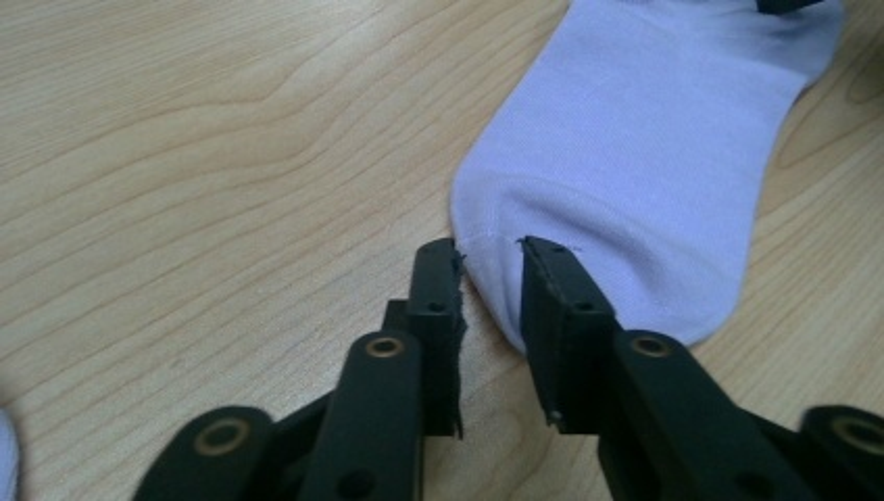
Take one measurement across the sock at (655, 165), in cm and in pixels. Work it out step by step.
True size: about 8.2 cm
Edges: (503, 106), (754, 204)
Apparent size = sqrt((754 - 503)^2 + (204 - 106)^2) = 269 px
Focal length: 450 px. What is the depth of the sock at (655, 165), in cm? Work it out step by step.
Distance = focal length * true size / apparent size = 450 * 8.2 / 269 = 13.7 cm
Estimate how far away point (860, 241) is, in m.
0.13
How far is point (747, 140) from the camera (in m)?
0.14
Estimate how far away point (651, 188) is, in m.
0.13
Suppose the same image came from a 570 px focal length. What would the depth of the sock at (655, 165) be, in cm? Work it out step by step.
Distance = focal length * true size / apparent size = 570 * 8.2 / 269 = 17.4 cm
